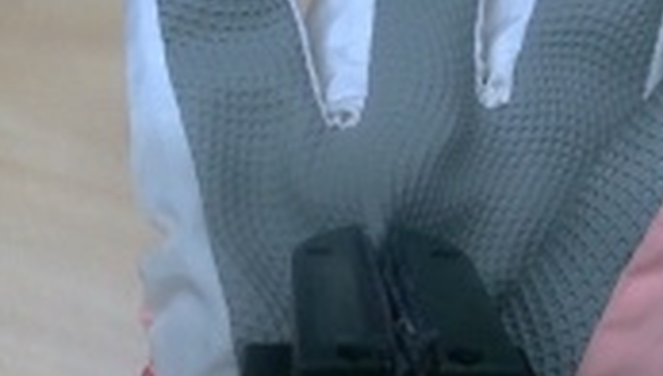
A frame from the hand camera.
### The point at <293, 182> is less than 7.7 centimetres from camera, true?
no

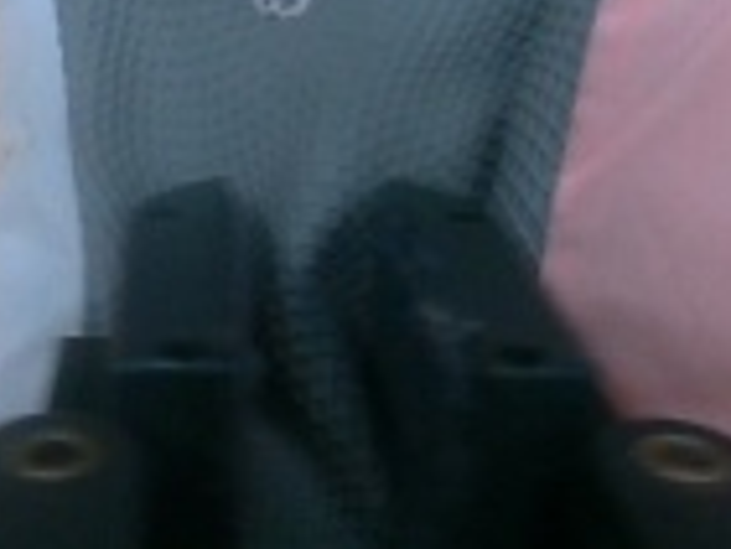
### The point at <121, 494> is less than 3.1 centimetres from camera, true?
no

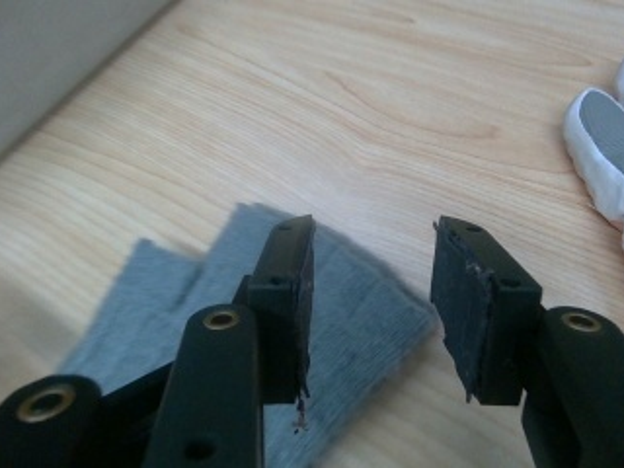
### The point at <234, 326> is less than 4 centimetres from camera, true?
no

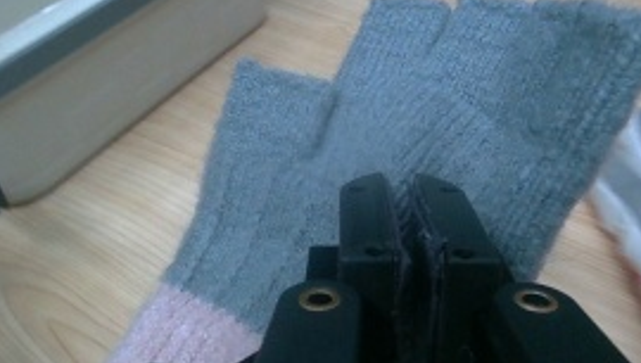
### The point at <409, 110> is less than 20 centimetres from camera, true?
yes

